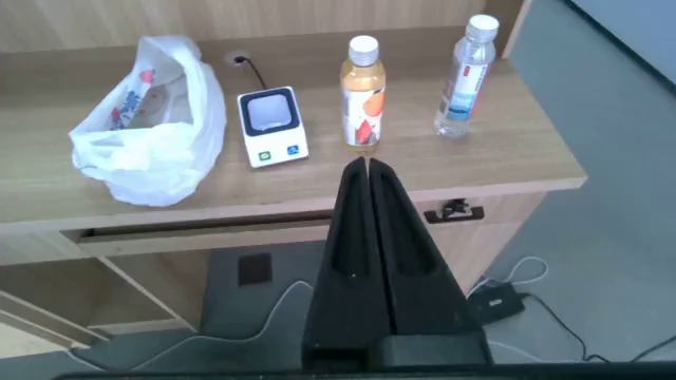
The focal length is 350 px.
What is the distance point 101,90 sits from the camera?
0.58 meters

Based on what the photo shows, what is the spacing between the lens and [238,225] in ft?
1.75

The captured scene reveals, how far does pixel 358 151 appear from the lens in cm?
51.2

